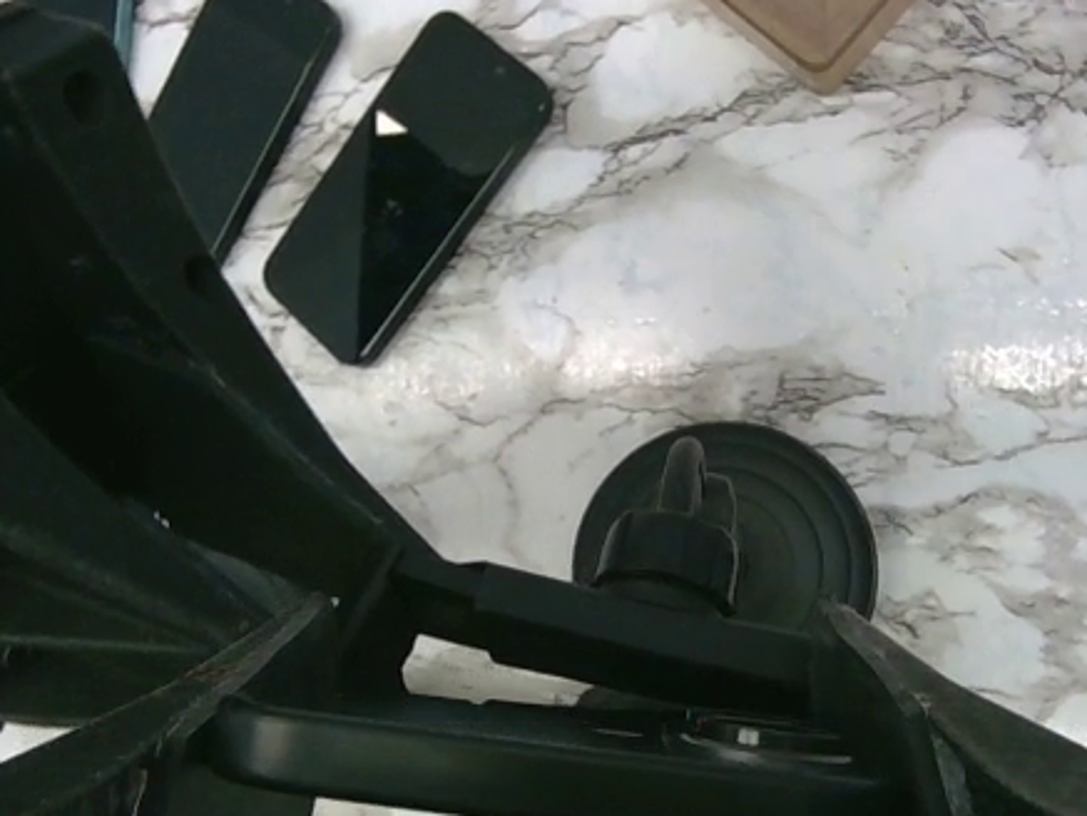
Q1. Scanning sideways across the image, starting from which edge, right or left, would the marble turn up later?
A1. Left

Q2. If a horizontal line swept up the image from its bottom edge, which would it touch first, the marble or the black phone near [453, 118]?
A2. The marble

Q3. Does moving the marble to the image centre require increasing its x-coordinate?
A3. No

